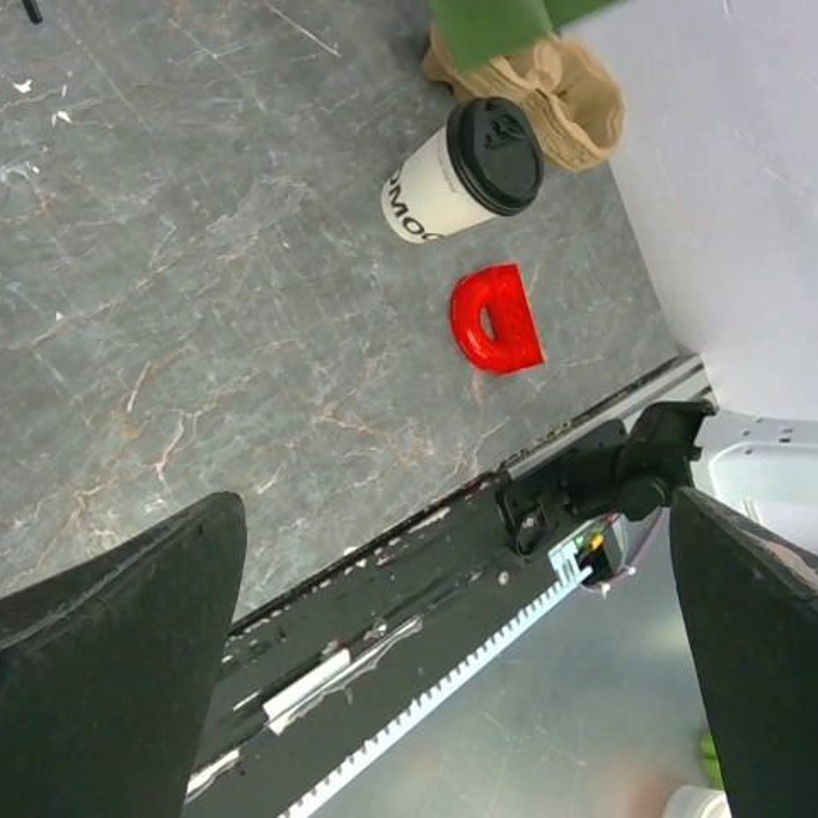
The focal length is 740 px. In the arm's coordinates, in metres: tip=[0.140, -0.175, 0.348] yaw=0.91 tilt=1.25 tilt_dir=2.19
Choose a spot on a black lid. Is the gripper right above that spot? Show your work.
Black lid: pixel (495, 145)
Going straight down, the gripper lands at: (44, 567)
Offset right in the image ≈ 0.233 m
Offset up in the image ≈ 0.304 m
Image right, in the arm's axes = (cos(yaw), sin(yaw)) = (cos(0.91), sin(0.91)) = (0.614, 0.790)
Image up, in the arm's axes = (-sin(yaw), cos(yaw)) = (-0.790, 0.614)
Move = offset right * image right + offset up * image up = 0.233 * (0.614, 0.790) + 0.304 * (-0.790, 0.614) = (-0.097, 0.371) m
New position = tip + move = (0.140, -0.175) + (-0.097, 0.371) = (0.043, 0.196) m
Length of the move = sqrt((-0.097)^2 + 0.371^2) = 0.383 m
Lined up (within 0.02 m)? 0.383 >= 0.02, so no
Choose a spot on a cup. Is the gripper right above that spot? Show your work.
Cup: pixel (464, 183)
Going straight down, the gripper lands at: (44, 567)
Offset right in the image ≈ 0.214 m
Offset up in the image ≈ 0.272 m
Image right, in the arm's axes = (cos(yaw), sin(yaw)) = (cos(0.91), sin(0.91)) = (0.614, 0.790)
Image up, in the arm's axes = (-sin(yaw), cos(yaw)) = (-0.790, 0.614)
Move = offset right * image right + offset up * image up = 0.214 * (0.614, 0.790) + 0.272 * (-0.790, 0.614) = (-0.083, 0.336) m
New position = tip + move = (0.140, -0.175) + (-0.083, 0.336) = (0.057, 0.161) m
Length of the move = sqrt((-0.083)^2 + 0.336^2) = 0.346 m
Lined up (within 0.02 m)? 0.346 >= 0.02, so no
